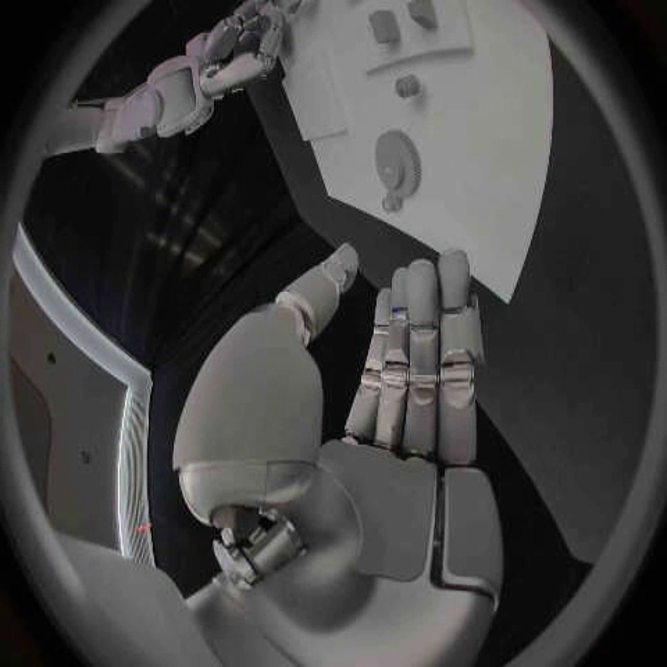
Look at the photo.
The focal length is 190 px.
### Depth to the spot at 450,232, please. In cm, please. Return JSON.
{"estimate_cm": 16.2}

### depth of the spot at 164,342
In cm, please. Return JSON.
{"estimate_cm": 145.3}

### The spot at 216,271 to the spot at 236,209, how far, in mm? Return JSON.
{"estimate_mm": 496}

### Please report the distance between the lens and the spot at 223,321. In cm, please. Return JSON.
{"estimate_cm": 139.5}

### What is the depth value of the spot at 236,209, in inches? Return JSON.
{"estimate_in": 51.4}

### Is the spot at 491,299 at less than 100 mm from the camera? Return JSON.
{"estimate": false}

